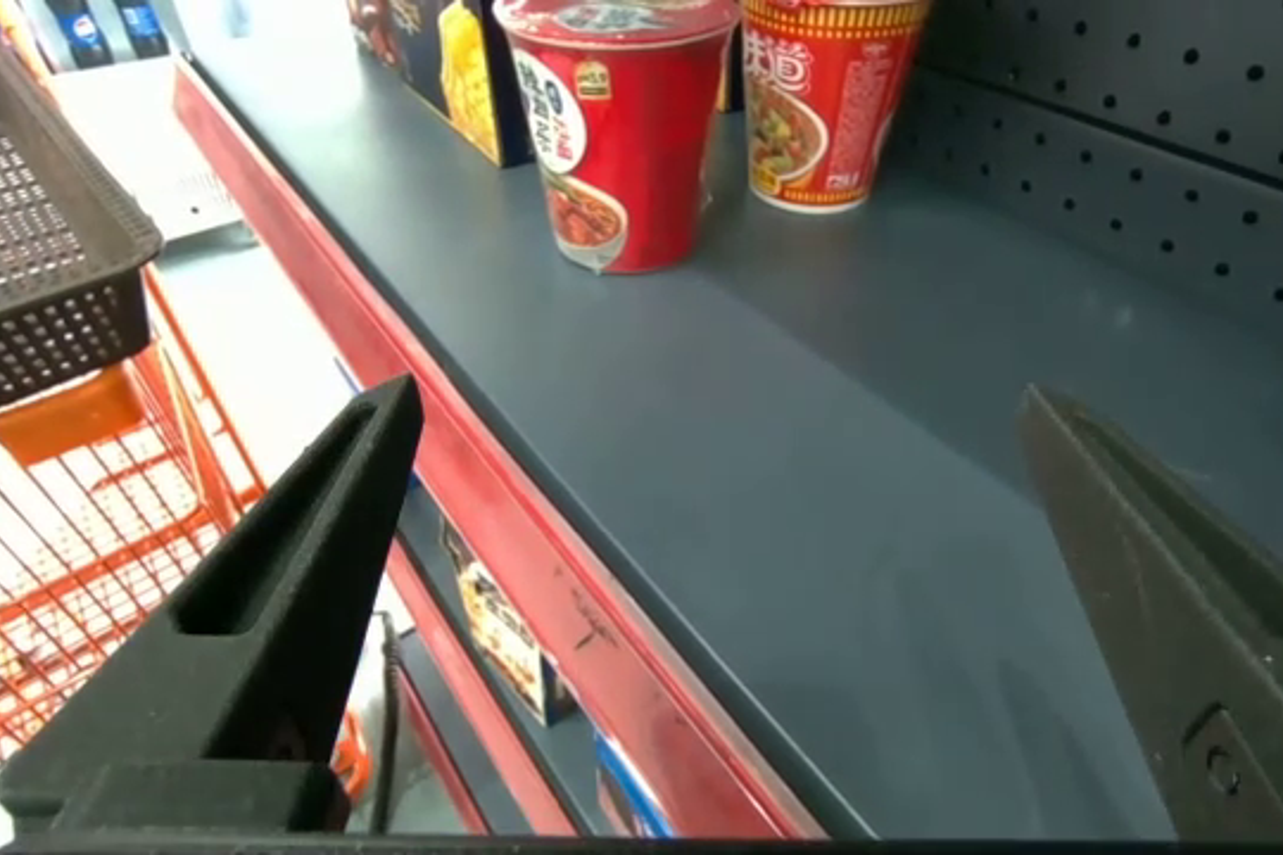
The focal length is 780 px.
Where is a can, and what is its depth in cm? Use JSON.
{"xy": [828, 46], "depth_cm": 37.3}
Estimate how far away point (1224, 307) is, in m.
0.367
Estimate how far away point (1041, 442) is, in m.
0.114
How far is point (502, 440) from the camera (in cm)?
31.1
